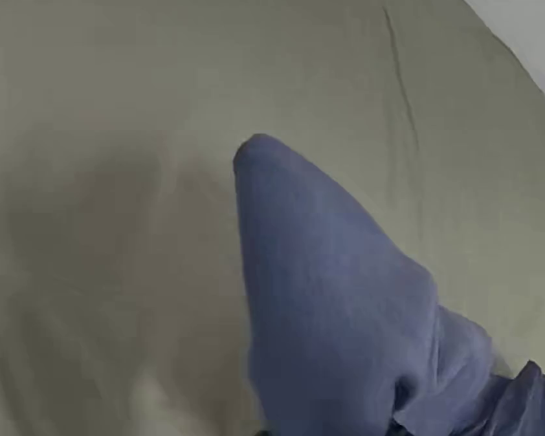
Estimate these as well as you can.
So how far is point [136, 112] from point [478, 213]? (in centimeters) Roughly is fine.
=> About 38 cm, straight-line.
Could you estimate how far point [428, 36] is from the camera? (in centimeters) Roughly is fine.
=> Its depth is about 56 cm.
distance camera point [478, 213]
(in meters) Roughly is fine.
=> It's 0.40 m away.
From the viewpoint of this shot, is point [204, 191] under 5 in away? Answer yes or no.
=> No
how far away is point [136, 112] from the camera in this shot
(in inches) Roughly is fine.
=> 10 in from the camera.
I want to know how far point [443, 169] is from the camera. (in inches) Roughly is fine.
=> It's about 16 in away.
